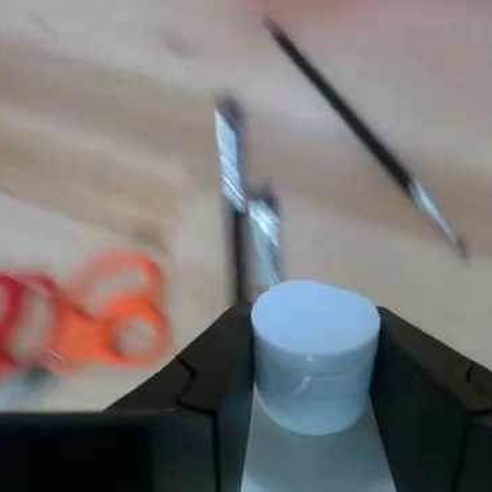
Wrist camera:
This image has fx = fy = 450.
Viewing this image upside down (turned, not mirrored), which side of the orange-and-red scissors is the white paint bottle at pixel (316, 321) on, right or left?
Left

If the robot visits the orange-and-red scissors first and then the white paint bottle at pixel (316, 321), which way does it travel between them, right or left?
Right

